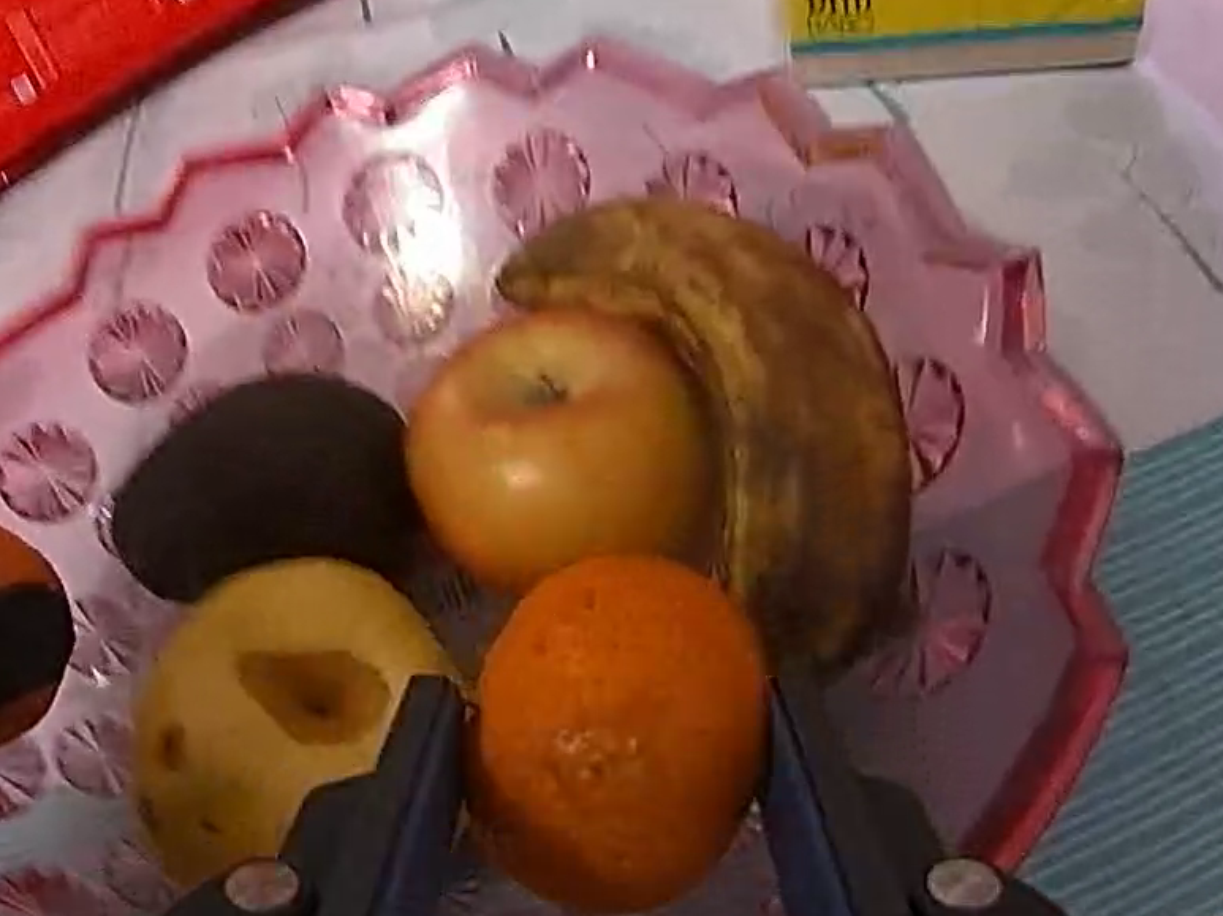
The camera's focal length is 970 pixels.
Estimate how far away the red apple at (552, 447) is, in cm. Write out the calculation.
Real span: about 6.2 cm
Edges: (406, 471), (708, 423)
Span in pixels = sqrt((708 - 406)^2 + (471 - 423)^2) = 306 px
Depth = focal length * real span / span in pixels = 970 * 6.2 / 306 = 19.7 cm
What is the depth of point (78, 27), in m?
0.389
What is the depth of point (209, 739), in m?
0.148
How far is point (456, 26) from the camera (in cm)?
40.4
